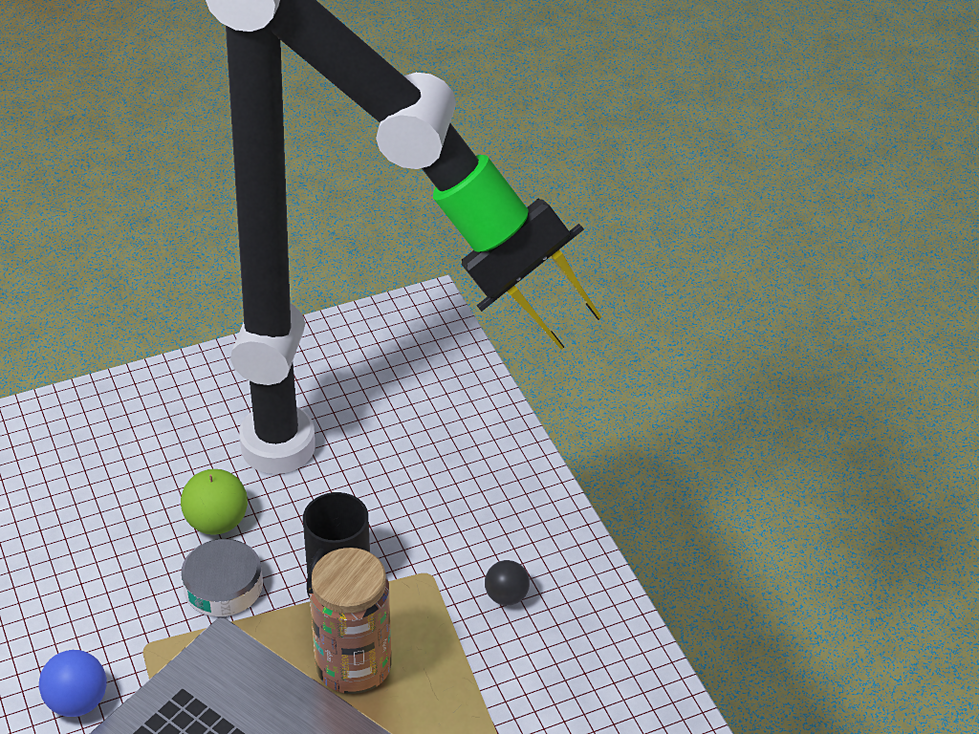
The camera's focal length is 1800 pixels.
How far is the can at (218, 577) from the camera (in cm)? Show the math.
True size ≈ 8.3 cm
Opposite edges: (183, 583), (261, 571)
Size in pixels = sqrt((261 - 183)^2 + (583 - 571)^2) = 79 px
Depth = focal length * true size / size in pixels = 1800 * 8.3 / 79 = 189.1 cm
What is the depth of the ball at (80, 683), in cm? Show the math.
True size ≈ 6.5 cm
Opposite edges: (39, 683), (106, 683)
Size in pixels = 106 - 39 = 67 px
Depth = focal length * true size / size in pixels = 1800 * 6.5 / 67 = 174.6 cm
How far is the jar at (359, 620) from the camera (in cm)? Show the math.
True size ≈ 7.6 cm
Opposite edges: (311, 622), (389, 619)
Size in pixels = sqrt((389 - 311)^2 + (622 - 619)^2) = 78 px
Depth = focal length * true size / size in pixels = 1800 * 7.6 / 78 = 175.4 cm
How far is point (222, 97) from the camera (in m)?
3.875
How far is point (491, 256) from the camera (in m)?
1.813
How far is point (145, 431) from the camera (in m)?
2.108
